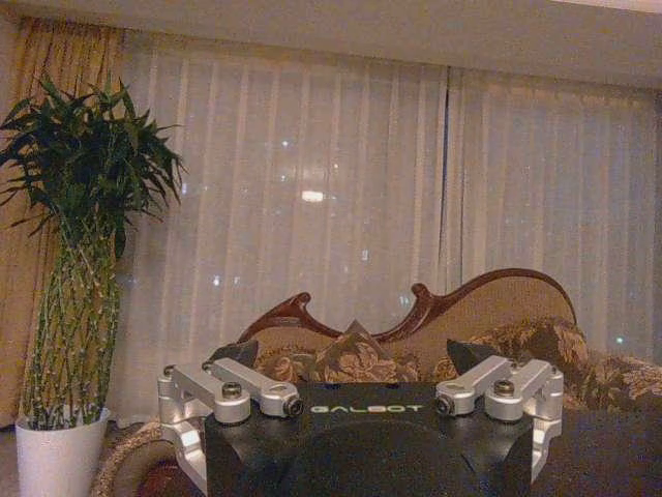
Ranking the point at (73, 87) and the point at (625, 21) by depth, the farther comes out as the point at (73, 87).
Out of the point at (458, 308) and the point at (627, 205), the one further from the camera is the point at (627, 205).
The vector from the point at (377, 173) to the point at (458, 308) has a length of 1.04 metres.
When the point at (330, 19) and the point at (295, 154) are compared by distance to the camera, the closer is the point at (330, 19).
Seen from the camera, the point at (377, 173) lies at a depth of 2.61 metres.
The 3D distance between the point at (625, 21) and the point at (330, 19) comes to 1.42 metres.
